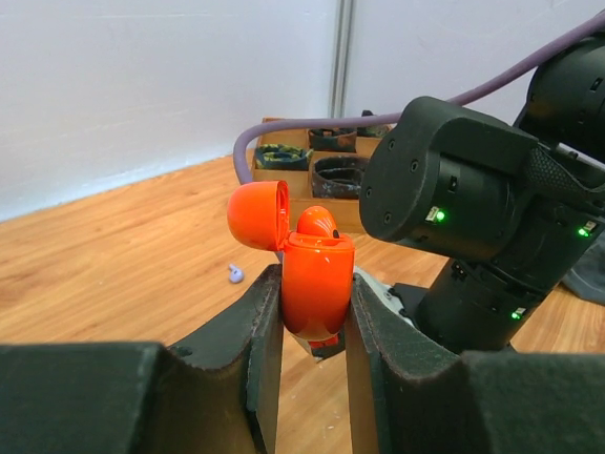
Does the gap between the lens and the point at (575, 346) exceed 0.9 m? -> nope
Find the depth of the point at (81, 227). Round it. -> Estimated at 55 cm.
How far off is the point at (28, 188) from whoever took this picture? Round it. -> Looks like 59 cm.
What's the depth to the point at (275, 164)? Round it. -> Estimated at 62 cm.
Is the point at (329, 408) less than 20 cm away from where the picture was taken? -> nope
